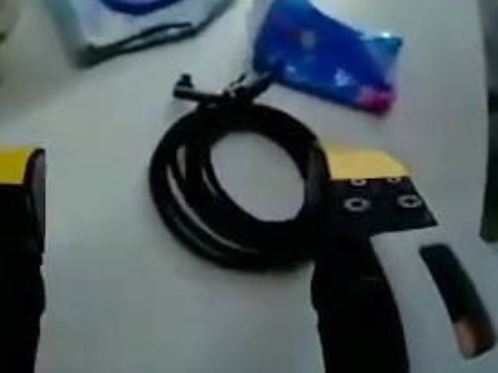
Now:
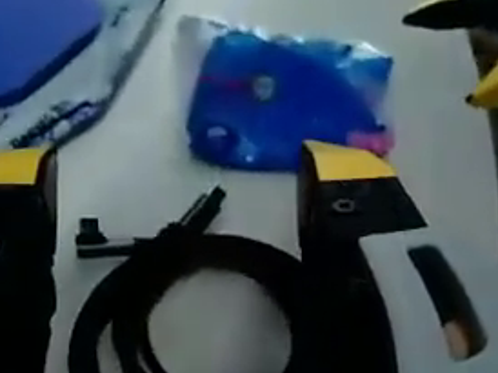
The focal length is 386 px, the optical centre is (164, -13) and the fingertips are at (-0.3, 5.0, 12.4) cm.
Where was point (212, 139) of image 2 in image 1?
[268, 61]
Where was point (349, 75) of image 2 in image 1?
[369, 46]
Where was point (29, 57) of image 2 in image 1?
out of view
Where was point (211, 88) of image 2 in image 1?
[272, 28]
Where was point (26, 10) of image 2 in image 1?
out of view
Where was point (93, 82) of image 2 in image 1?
[194, 13]
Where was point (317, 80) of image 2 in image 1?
[345, 45]
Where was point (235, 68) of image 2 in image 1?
[290, 19]
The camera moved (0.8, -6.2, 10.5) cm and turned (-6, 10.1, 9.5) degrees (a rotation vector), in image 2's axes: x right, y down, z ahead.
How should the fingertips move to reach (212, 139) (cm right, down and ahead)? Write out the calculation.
Same point in image 1: (268, 61)
Lens distortion: small
Without the rotation = (268, 61) rotated by (6, -10.1, -9.5) degrees = (204, 6)
Disparity in y = 6 − 139 = -133 px
Pixels from centre = 6 − (-13) = 19 px
Depth = (focal length × move down − pixels from centre × move ahead) / disparity = (386 × (-6.2) − 19 × 10.5) / (-133) = (-2393.2 − 199.5) / (-133) = -2592.7 / (-133) = 19.5 cm
Right of the camera ≈ 2.6 cm
Down from the camera ≈ 8.2 cm
From the fingertips = (right, down, depth) − fingertips = (2.6, 8.2, 19.5) − (-0.3, 5.0, 12.4) = (2.9, 3.2, 7.1) cm
Between the fingers? no
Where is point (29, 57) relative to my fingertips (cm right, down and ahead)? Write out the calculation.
Same point in image 1: out of view, so can't triangulate
Depth by eye ≈ 19.7 cm
Right of the camera ≈ -7.3 cm
Down from the camera ≈ 3.8 cm
From the fingertips = (right, down, depth) − fingertips = (-7.3, 3.8, 19.7) − (-0.3, 5.0, 12.4) = (-7.0, -1.2, 7.3) cm
Between the fingers? no
